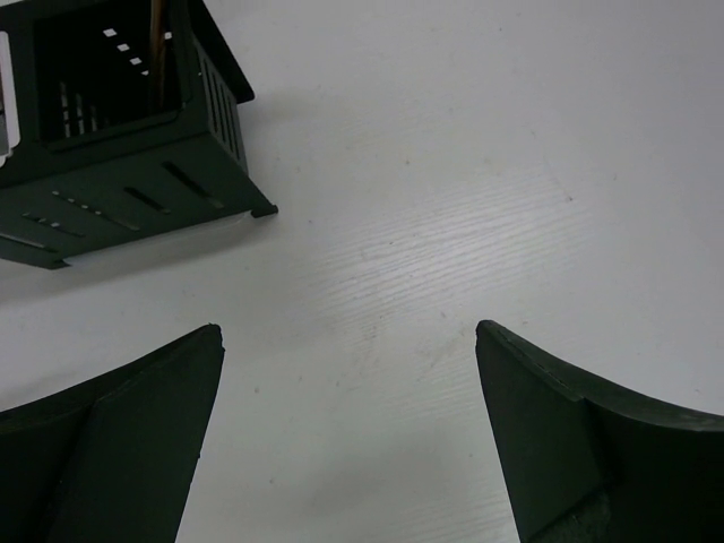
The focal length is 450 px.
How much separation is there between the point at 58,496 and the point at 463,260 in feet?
0.948

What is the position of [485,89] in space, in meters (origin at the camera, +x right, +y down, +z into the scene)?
(0.096, -0.145, 0.350)

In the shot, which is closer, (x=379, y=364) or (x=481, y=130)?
(x=379, y=364)

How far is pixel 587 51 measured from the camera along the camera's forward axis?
349mm

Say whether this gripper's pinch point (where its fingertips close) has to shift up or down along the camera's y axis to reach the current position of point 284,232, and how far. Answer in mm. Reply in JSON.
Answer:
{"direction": "up", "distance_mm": 51}

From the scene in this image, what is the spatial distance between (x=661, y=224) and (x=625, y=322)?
7.8 centimetres

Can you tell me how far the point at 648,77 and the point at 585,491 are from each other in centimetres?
37.4

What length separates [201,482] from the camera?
1.036 ft

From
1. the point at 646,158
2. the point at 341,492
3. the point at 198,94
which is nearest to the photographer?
the point at 198,94

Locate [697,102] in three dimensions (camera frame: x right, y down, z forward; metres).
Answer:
(0.252, -0.131, 0.335)

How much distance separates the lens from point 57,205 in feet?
0.822

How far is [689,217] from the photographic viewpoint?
0.321 meters

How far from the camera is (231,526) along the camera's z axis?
31.0cm

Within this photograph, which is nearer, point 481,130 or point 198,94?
point 198,94

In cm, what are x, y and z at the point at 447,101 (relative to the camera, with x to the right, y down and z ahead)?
(6.5, -13.6, 35.1)

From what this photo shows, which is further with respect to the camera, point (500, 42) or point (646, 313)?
point (500, 42)

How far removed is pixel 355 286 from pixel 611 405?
259 millimetres

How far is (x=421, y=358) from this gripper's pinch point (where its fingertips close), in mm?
180

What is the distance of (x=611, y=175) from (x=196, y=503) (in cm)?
38.5

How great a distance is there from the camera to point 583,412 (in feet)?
0.249

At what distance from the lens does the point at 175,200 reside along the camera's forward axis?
28.1cm

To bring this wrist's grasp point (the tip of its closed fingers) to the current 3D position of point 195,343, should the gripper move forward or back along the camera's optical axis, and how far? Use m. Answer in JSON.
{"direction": "back", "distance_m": 0.025}

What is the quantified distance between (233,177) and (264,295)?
0.100m

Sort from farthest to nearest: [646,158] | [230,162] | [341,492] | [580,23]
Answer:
[580,23] → [646,158] → [341,492] → [230,162]

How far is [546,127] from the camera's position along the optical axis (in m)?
0.341

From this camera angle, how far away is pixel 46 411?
0.258 feet

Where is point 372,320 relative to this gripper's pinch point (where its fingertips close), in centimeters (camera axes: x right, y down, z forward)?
(1.1, 1.4, 17.7)
